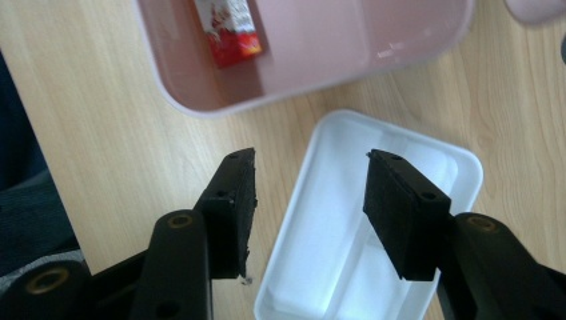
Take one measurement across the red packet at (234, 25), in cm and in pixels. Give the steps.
Actual size ≈ 3.9 cm
Edges: (207, 35), (252, 20)
Size in pixels = √((252 - 207)² + (35 - 20)²) = 47 px
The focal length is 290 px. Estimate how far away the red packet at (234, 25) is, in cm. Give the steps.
Distance = focal length × actual size / size in pixels = 290 × 3.9 / 47 = 24.1 cm
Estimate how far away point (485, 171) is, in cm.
28.6
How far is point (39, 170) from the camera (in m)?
0.30
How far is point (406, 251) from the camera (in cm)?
7.6
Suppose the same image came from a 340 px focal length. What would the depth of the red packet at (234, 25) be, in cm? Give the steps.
Distance = focal length × actual size / size in pixels = 340 × 3.9 / 47 = 28.2 cm
